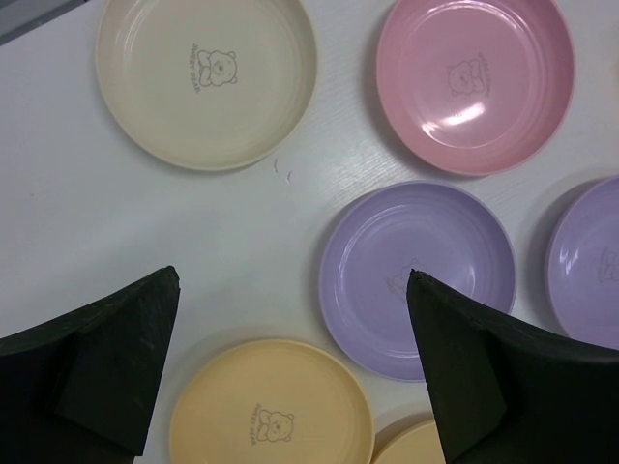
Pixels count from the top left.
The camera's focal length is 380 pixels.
sideways move to the cream plate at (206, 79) (cm): left by 9.3
camera-to-cream plate distance (cm): 35.9
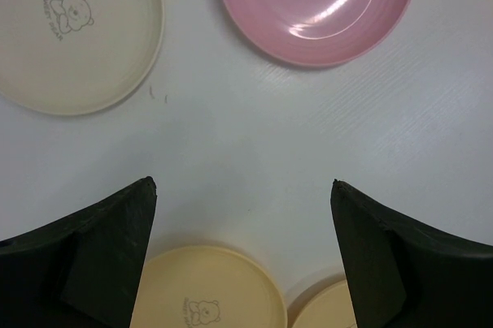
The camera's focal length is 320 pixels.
sideways move to the pink plate at (318, 2) (cm): right by 6.9
camera-to-pink plate at (318, 2) distance (cm): 32.9
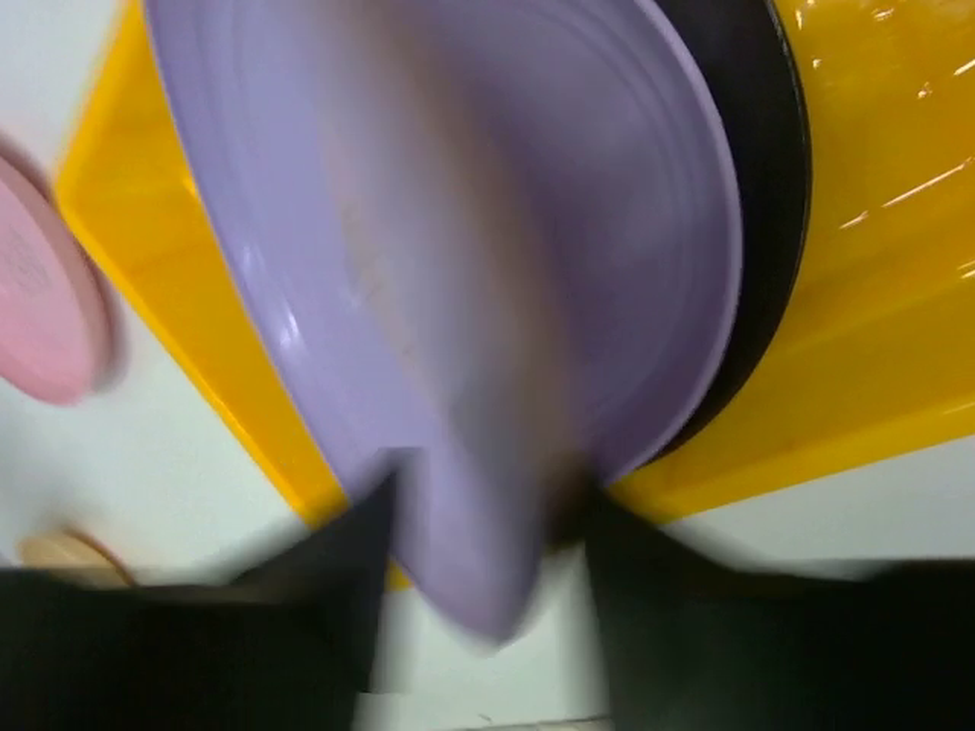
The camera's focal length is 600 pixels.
sideways move to the dark plate at (757, 168) (cm): right by 7.1
camera-to-dark plate at (757, 168) distance (cm): 15.6
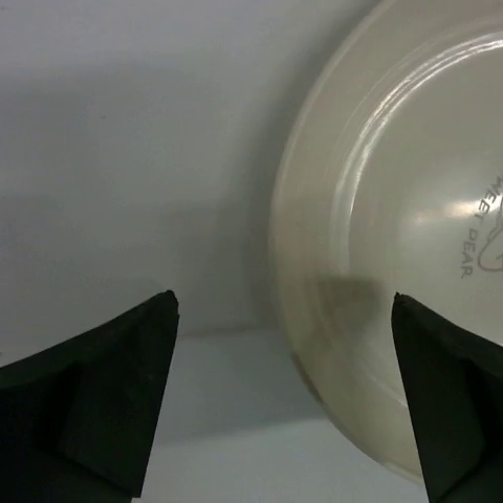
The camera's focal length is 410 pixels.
sideways move to the cream plate at (468, 210) (cm): right by 6.8
camera-to-cream plate at (468, 210) distance (cm): 15.2
